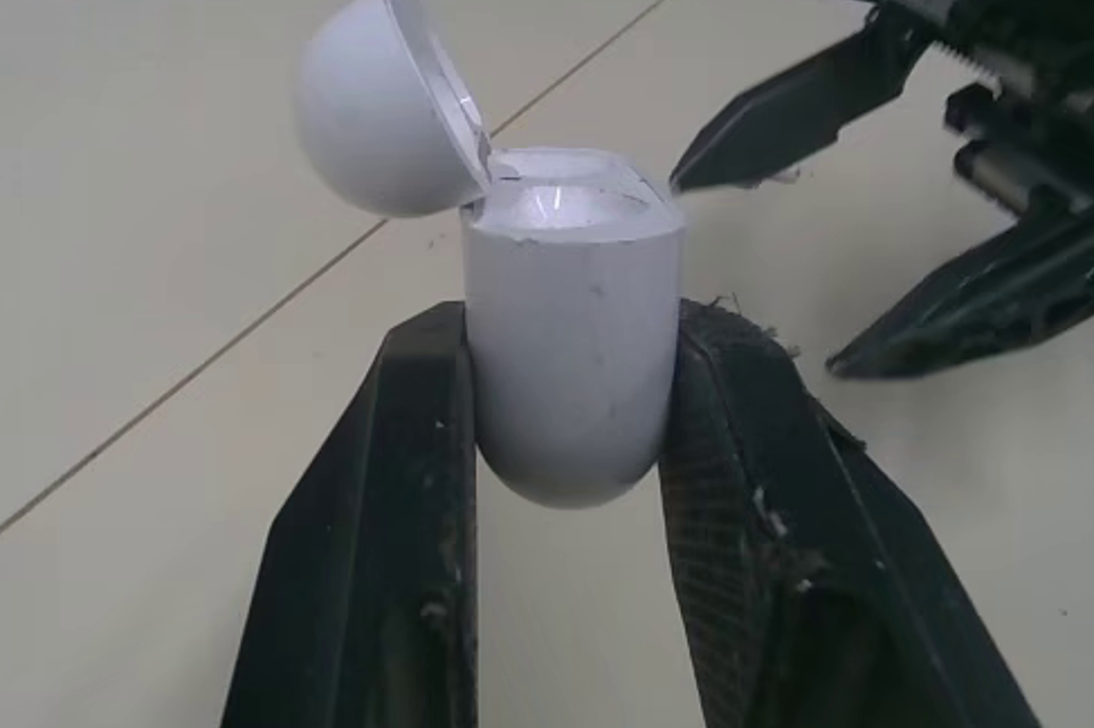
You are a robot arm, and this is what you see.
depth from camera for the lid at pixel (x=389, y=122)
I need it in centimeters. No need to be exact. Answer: 8 cm
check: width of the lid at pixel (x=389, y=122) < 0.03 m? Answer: yes
